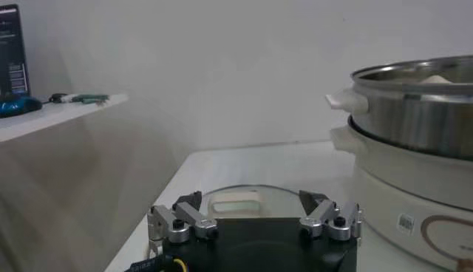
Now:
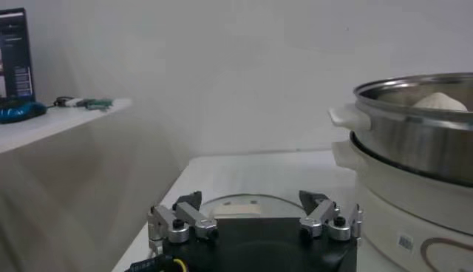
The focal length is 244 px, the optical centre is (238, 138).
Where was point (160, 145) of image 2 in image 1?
[157, 141]
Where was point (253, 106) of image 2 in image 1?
[250, 99]
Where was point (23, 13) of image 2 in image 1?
[16, 10]
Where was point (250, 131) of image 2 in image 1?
[248, 125]
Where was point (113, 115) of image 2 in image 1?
[110, 111]
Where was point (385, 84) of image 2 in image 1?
[382, 70]
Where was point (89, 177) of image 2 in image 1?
[87, 175]
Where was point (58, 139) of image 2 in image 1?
[55, 137]
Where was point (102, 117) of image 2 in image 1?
[98, 112]
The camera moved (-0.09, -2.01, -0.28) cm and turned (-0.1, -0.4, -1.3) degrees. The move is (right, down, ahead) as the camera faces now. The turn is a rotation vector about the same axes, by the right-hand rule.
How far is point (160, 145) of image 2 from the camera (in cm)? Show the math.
Match in image 1: (157, 141)
Lens distortion: small
Corrected for the turn = (157, 141) rotated by (0.1, 0.4, 1.3) degrees = (159, 139)
Disparity in y = 139 − 145 = -6 px, too small to triangulate
Depth by eye ≈ 77.2 cm
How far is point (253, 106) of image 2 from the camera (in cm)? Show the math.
Match in image 1: (250, 99)
Lens distortion: small
Corrected for the turn = (250, 99) rotated by (0.1, 0.4, 1.3) degrees = (253, 99)
Disparity in y = 99 − 106 = -7 px, too small to triangulate
Depth by eye ≈ 69.9 cm
